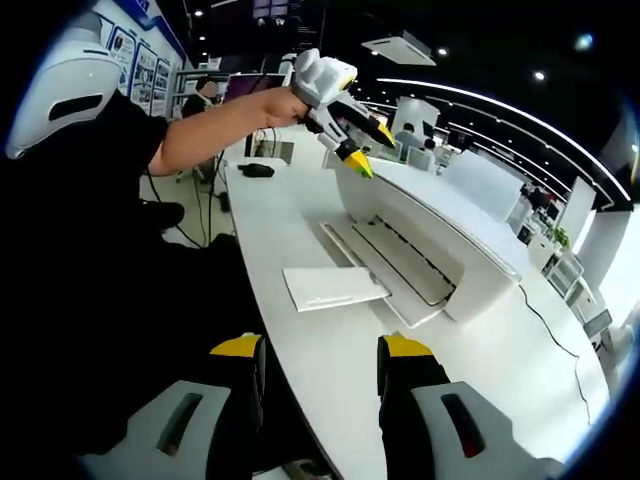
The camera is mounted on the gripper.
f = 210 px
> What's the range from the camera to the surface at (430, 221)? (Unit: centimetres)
Approximately 25.7 centimetres.
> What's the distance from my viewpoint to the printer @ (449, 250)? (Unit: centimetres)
Approximately 23.8 centimetres.
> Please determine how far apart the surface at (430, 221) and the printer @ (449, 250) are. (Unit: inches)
Around 1.9 inches.
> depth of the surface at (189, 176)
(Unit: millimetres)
2461 millimetres or so.
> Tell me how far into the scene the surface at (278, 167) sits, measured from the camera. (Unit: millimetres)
Estimated at 719 millimetres.
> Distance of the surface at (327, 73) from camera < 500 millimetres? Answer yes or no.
yes
